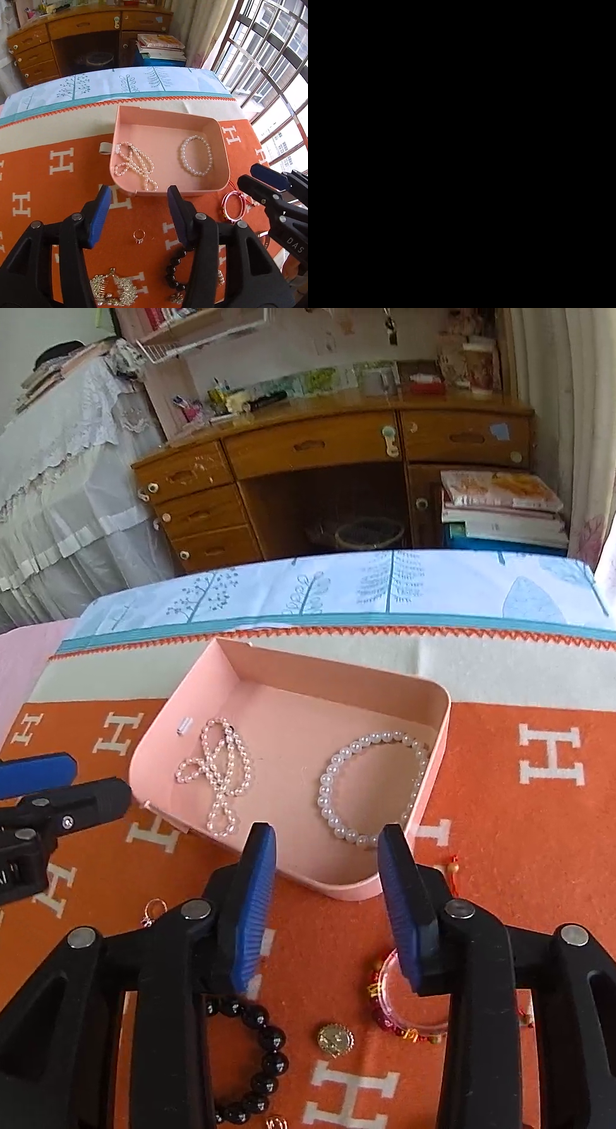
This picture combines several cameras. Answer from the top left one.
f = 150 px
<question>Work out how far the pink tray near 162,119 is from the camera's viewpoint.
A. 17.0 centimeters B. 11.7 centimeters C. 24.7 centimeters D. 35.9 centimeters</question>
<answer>C</answer>
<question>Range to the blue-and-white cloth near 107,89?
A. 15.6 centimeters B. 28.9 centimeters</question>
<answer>B</answer>
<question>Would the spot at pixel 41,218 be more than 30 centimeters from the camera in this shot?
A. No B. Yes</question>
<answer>A</answer>
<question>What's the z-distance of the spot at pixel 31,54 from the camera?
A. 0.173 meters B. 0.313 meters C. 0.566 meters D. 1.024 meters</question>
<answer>C</answer>
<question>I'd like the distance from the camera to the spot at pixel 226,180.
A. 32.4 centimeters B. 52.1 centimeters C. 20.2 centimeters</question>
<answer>C</answer>
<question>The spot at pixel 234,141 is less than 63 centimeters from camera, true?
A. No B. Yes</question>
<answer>B</answer>
